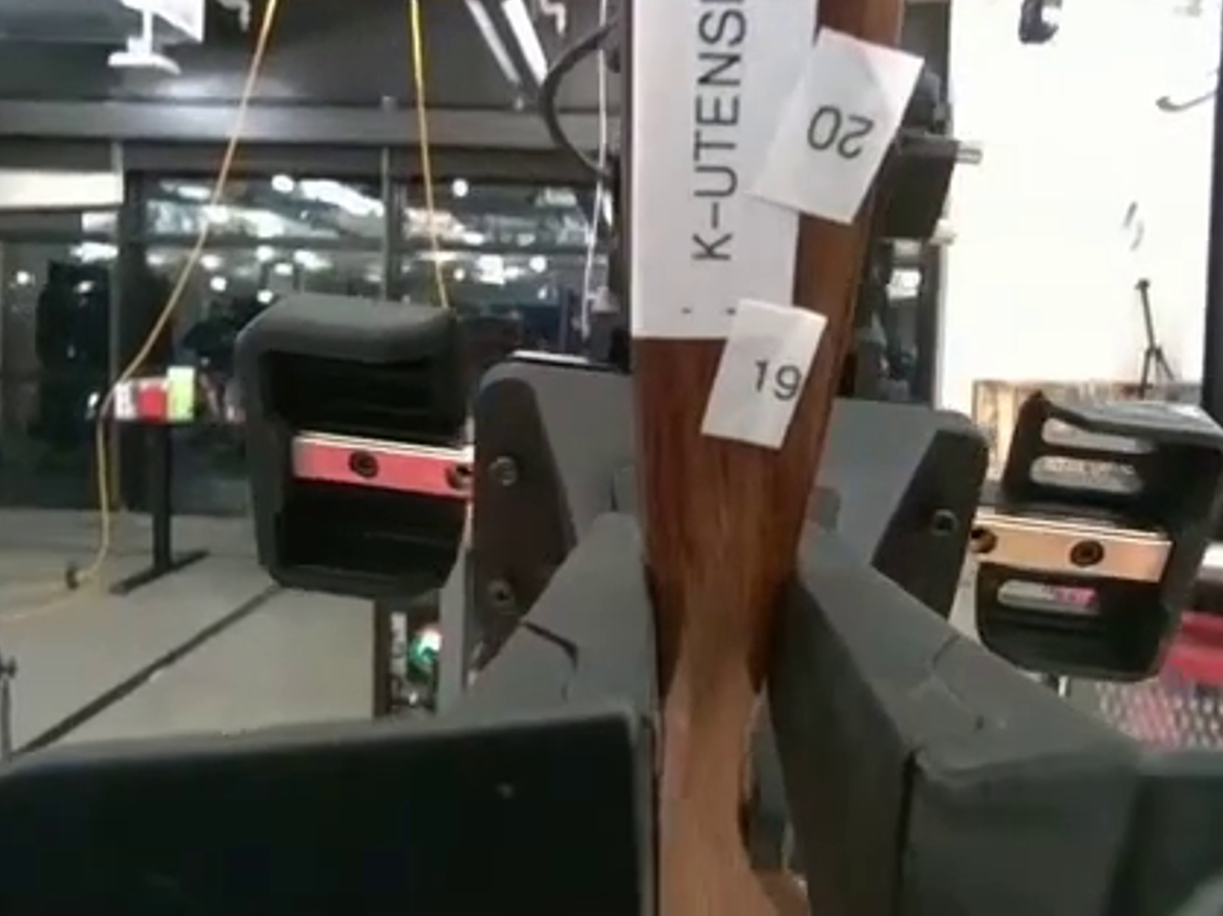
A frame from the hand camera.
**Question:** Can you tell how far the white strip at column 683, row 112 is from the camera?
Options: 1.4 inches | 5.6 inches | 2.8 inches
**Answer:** 2.8 inches

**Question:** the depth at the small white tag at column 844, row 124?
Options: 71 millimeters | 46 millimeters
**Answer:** 71 millimeters

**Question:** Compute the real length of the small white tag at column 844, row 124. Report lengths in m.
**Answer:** 0.013 meters.

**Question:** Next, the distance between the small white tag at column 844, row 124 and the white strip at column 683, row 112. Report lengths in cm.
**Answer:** 1.2 centimeters.

